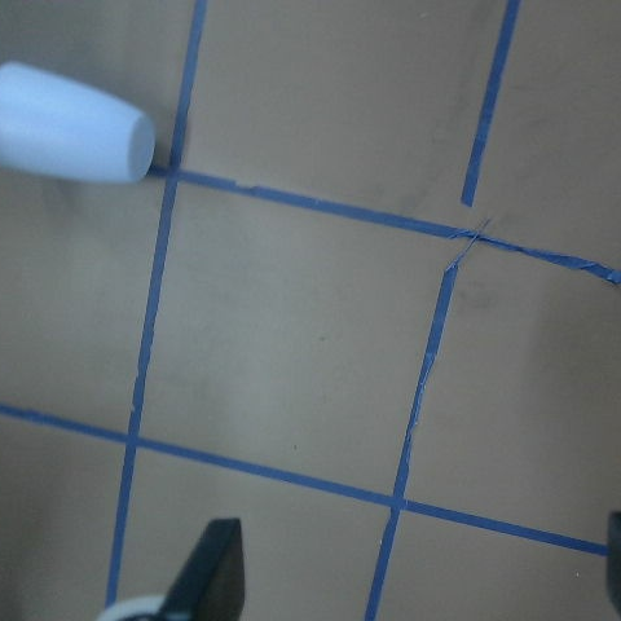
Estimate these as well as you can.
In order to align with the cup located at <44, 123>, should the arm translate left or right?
Left
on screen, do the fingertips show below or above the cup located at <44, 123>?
Below
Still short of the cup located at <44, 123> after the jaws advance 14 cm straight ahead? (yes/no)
Yes
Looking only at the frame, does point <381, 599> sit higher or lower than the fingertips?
Lower
